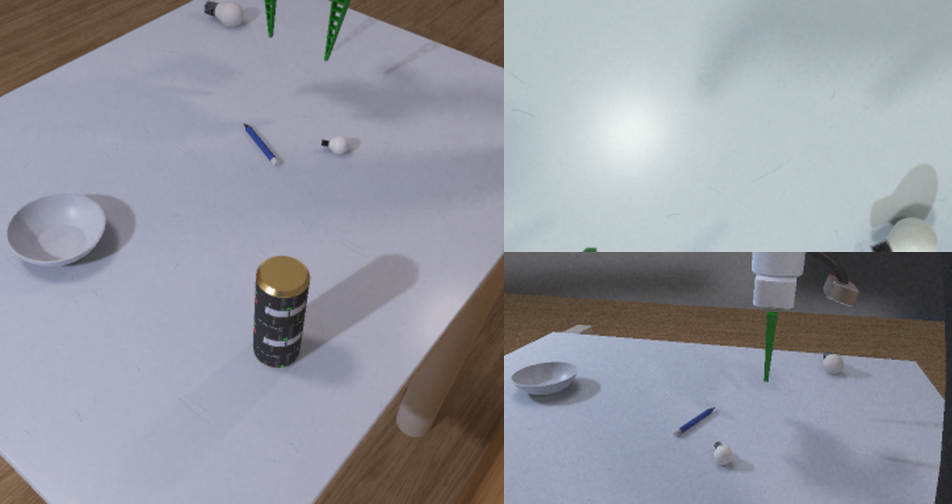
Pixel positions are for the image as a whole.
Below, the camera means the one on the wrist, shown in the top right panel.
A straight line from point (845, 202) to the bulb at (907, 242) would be 0.043 m long.
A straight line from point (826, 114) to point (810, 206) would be 0.066 m long.
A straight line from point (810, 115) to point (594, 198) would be 0.157 m long.
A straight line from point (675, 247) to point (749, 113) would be 0.113 m long.
